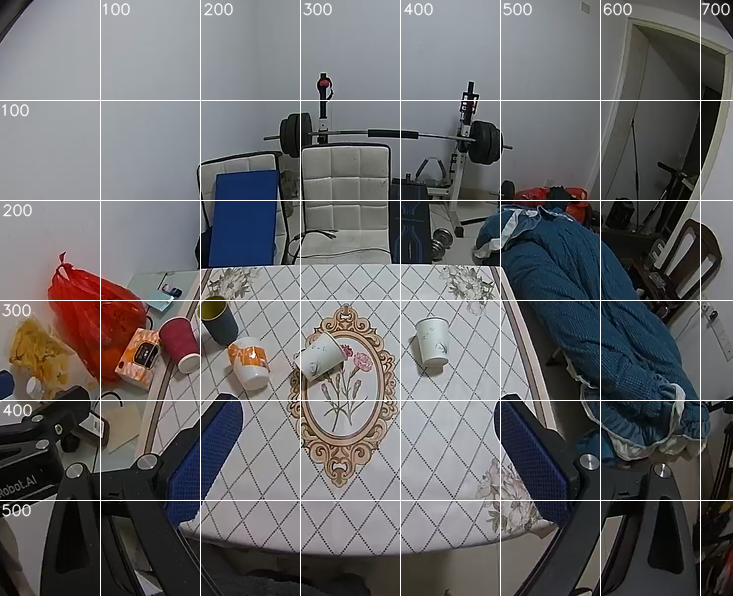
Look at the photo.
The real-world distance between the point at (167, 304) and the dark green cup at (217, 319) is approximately 0.279m.
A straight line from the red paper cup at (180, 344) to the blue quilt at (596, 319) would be 1.557m long.
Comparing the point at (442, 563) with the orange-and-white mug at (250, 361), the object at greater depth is the point at (442, 563).
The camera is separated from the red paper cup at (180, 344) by 0.567m.
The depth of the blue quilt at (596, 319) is 1.104m.
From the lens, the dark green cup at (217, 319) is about 0.578m away.
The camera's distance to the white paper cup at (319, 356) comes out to 0.569m.
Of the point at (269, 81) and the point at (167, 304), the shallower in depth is the point at (167, 304).
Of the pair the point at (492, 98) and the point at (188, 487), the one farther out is the point at (492, 98).
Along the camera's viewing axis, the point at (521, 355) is 0.632m out.
